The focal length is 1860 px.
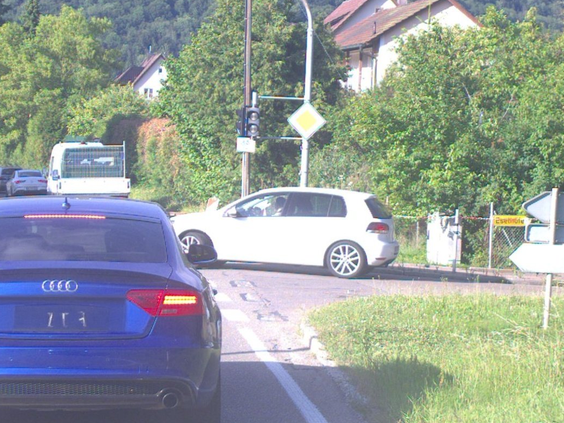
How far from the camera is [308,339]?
17.9 m

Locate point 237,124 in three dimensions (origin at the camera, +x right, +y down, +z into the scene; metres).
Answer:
(-1.47, -2.84, 61.06)

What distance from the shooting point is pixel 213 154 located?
6718cm

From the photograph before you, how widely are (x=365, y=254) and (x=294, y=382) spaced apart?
1659 cm

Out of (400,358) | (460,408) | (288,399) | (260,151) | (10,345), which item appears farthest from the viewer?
(260,151)

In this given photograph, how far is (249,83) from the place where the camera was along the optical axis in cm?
6075

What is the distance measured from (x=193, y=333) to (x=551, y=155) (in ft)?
86.5

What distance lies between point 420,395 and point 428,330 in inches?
223

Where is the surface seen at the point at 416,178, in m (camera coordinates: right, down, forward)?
(2.66, -0.64, 36.81)

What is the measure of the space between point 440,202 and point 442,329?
1762 centimetres

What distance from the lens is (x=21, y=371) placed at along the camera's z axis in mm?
9660

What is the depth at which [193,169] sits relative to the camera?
7597 centimetres

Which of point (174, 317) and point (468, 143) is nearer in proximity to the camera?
point (174, 317)

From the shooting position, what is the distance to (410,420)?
11.5m

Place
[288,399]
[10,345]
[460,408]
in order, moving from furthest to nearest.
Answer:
1. [288,399]
2. [460,408]
3. [10,345]

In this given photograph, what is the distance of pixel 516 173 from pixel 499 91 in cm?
750

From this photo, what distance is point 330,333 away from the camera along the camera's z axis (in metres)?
17.3

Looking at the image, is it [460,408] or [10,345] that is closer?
[10,345]

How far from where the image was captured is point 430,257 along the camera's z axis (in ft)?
125

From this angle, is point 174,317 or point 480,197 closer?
point 174,317

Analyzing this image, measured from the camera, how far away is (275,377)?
47.1 feet

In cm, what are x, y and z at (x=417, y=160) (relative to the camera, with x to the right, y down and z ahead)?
(264, -98, 3618)

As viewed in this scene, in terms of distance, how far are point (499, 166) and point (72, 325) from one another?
88.2 ft
